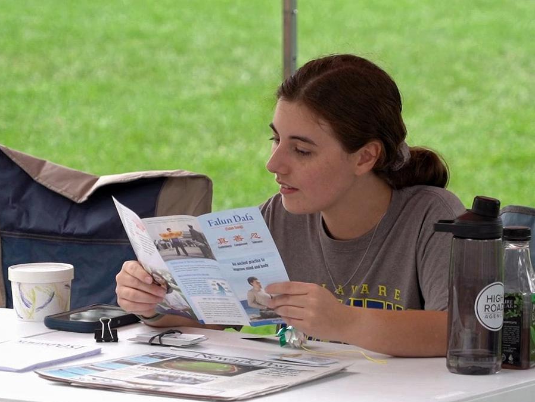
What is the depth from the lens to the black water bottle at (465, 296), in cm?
379.2
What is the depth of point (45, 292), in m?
4.189
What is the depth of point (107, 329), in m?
4.045
